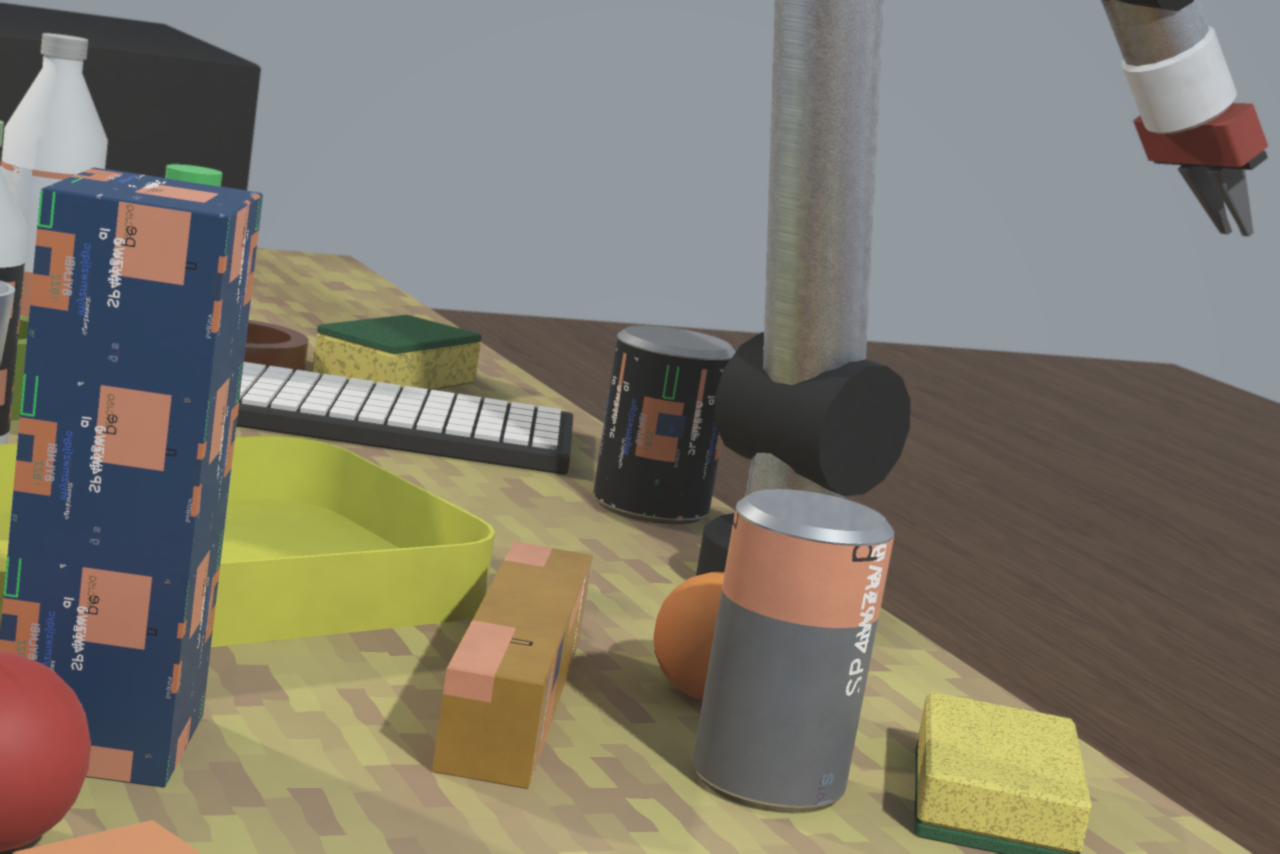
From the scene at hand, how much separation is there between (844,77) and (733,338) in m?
5.180

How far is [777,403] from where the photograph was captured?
1.089 metres

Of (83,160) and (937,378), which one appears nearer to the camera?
(83,160)

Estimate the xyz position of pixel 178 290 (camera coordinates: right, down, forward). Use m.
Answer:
(-0.165, -0.049, 0.730)

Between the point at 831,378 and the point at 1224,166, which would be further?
the point at 1224,166

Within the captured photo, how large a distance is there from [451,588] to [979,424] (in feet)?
15.067

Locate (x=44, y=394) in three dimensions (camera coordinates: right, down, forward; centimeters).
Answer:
(-21.5, -1.2, 73.7)

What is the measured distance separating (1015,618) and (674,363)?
2635mm

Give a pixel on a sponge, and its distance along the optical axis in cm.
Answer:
[398,352], 146.3 cm

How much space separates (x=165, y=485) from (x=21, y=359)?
0.542 metres

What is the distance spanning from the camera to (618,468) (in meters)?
1.248

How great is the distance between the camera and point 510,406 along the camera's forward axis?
4.723 feet

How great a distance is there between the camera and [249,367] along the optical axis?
1418 millimetres

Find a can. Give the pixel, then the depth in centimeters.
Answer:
(791, 649), 82.2 centimeters

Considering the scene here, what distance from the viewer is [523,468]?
1.329 metres

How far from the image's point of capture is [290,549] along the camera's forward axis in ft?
3.527

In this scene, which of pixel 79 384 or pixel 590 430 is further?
pixel 590 430

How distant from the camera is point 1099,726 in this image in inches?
127.09

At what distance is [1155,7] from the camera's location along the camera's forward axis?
4.138 feet
